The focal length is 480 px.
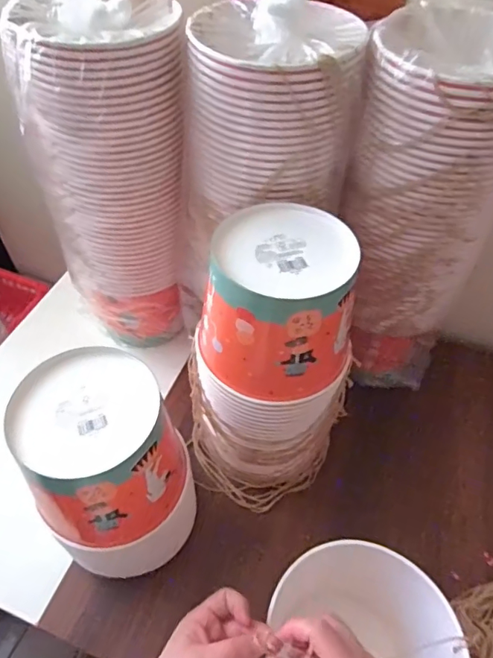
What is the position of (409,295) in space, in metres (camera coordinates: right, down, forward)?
(0.182, -0.037, 0.542)

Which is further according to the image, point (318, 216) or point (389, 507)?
point (389, 507)

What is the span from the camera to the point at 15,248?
3.833 feet

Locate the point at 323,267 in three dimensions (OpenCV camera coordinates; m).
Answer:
(0.067, -0.054, 0.422)

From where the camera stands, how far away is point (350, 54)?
414 millimetres

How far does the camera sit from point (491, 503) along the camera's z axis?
621mm

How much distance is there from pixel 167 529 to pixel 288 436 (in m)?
0.186

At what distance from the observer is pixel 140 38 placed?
43.1cm

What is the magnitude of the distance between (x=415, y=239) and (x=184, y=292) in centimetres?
32.0

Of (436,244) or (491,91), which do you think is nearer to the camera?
(491,91)

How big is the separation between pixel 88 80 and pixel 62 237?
0.215 meters

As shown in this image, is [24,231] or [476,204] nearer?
[476,204]

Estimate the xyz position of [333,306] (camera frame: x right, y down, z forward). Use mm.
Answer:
(73, -19, 408)

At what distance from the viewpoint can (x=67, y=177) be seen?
0.525 m

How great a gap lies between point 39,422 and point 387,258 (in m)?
0.375

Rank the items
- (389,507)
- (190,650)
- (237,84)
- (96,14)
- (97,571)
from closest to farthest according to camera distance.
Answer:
1. (190,650)
2. (237,84)
3. (96,14)
4. (97,571)
5. (389,507)

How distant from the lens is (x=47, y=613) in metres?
0.505

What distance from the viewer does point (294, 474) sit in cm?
60.1

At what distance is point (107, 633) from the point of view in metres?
0.505

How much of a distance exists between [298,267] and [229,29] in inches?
9.08

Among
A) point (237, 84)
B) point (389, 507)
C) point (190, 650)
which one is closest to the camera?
point (190, 650)

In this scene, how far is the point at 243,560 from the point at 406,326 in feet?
1.098

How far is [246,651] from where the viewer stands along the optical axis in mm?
356
